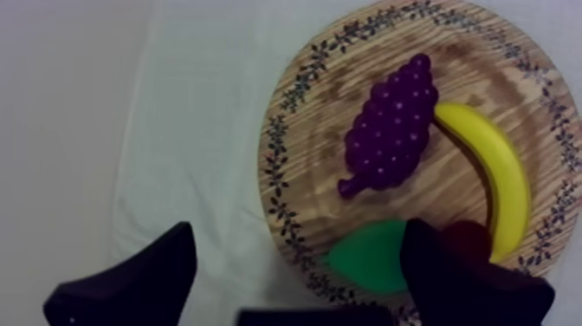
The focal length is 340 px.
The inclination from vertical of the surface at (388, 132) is 79°.
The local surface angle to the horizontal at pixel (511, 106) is 13°.
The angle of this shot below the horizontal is 67°.
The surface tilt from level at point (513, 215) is 14°.
